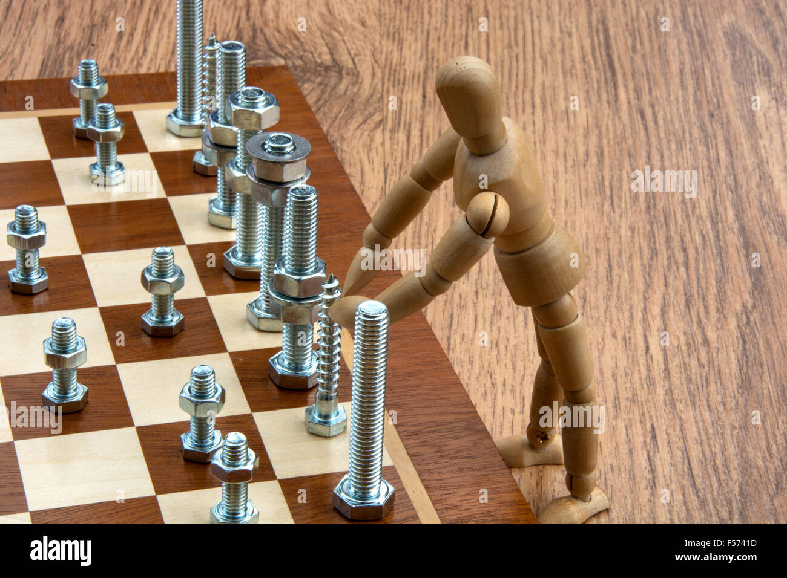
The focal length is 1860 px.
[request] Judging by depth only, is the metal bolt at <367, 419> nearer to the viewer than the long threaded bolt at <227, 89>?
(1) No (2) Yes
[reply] 2
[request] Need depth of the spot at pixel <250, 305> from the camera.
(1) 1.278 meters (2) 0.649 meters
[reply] 2
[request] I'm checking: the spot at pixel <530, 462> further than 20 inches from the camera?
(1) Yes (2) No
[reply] 1
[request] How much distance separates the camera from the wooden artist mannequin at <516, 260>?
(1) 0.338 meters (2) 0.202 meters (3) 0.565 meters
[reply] 3
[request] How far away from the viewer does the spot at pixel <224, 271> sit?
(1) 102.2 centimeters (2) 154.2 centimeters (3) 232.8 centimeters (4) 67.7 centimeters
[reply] 4
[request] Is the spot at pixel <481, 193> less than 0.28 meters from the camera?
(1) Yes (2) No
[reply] 2
